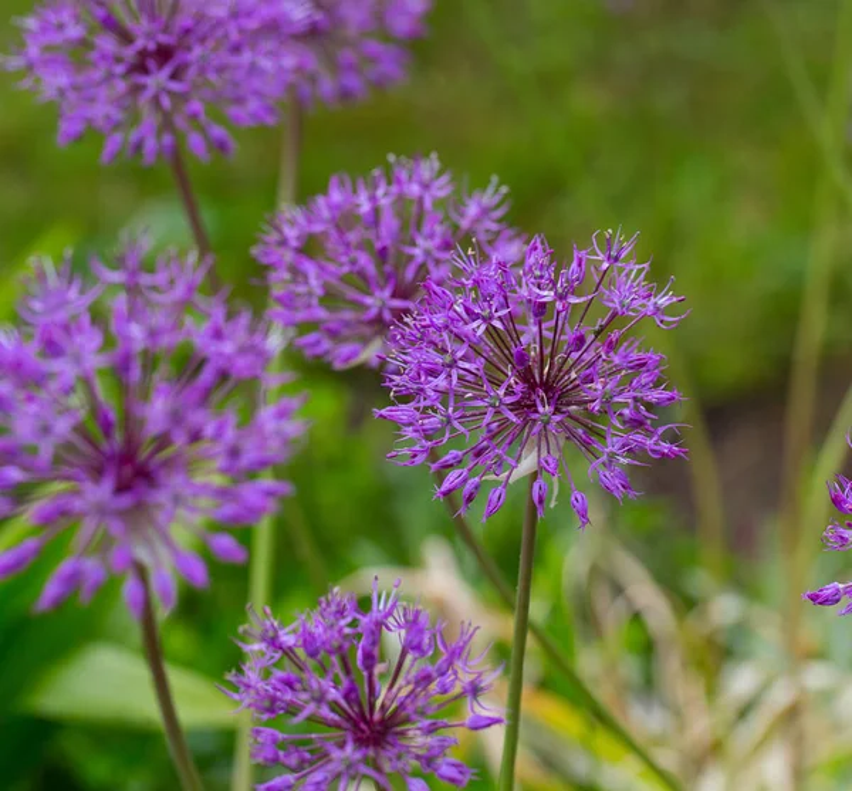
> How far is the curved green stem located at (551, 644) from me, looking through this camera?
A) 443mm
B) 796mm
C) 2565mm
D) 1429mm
A) 443mm
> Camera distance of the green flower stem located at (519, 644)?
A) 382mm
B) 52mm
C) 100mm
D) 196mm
A) 382mm
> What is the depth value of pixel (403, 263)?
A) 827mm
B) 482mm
B) 482mm
